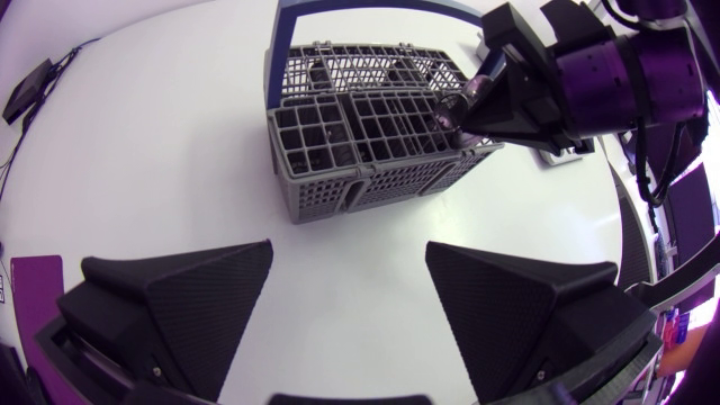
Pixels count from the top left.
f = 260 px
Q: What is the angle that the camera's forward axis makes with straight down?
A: ~25°
